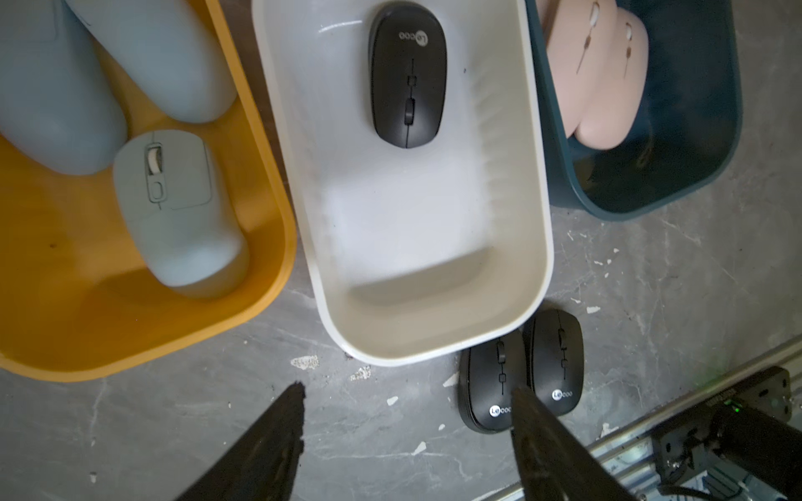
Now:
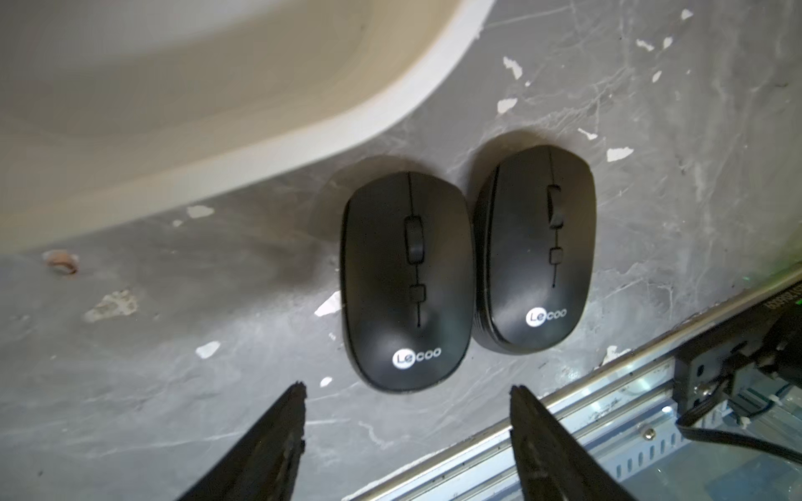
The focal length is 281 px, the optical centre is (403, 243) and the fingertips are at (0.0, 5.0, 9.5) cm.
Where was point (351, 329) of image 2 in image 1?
[471, 393]
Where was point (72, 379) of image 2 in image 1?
[333, 410]
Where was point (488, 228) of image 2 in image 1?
[531, 347]
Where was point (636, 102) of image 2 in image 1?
[598, 286]
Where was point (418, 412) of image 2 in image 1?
[488, 456]
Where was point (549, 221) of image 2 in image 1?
[560, 346]
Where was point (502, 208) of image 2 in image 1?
[538, 338]
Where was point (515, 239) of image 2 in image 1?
[544, 354]
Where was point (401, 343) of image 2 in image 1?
[494, 401]
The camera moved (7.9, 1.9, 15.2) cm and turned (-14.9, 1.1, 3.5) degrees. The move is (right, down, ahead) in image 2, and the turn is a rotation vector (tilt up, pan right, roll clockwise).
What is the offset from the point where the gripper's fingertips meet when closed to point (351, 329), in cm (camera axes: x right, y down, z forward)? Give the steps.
Match in image 1: (471, 393)
Lens distortion: small
With the camera's turn undone = (471, 393) rotated by (14.9, -1.1, -3.5) degrees = (465, 305)
Disparity in x = 465 - 351 = 114 px
Pixels from centre = 465 - 403 = 62 px
Depth = (focal length * move right - pixels from centre * move ahead) / disparity = (281 * 7.9 - 62 * 15.2) / 114 = (2219.9 - 942.4) / 114 = 1277.5 / 114 = 11.2 cm
Right of the camera ~ -2.1 cm
Down from the camera ~ 3.2 cm
From the fingertips = (right, down, depth) - fingertips = (-2.1, 3.2, 11.2) - (0.0, 5.0, 9.5) = (-2.1, -1.8, 1.7) cm
Between the fingers? no
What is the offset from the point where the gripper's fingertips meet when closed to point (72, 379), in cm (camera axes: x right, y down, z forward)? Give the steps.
Match in image 1: (333, 410)
Lens distortion: small
With the camera's turn undone = (333, 410) rotated by (14.9, -1.1, -3.5) degrees = (342, 327)
Disparity in x = 342 - 72 = 270 px
Pixels from centre = 342 - 403 = -61 px
Depth = (focal length * move right - pixels from centre * move ahead) / disparity = (281 * 7.9 - (-61) * 15.2) / 270 = (2219.9 - (-927.2)) / 270 = 3147.1 / 270 = 11.7 cm
Right of the camera ~ -13.9 cm
Down from the camera ~ 5.4 cm
From the fingertips = (right, down, depth) - fingertips = (-13.9, 5.4, 11.7) - (0.0, 5.0, 9.5) = (-13.9, 0.4, 2.2) cm
Between the fingers? no
